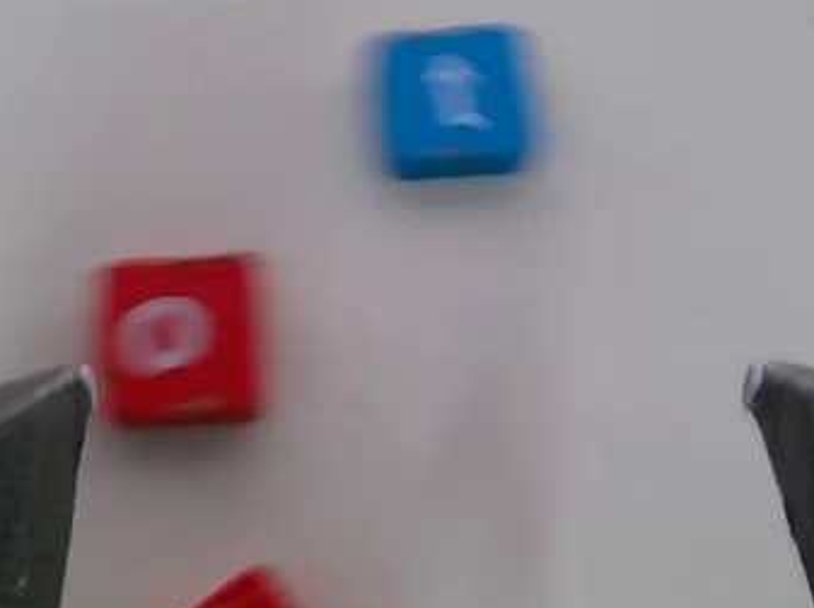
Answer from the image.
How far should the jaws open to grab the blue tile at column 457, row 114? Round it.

Approx. 3 cm.

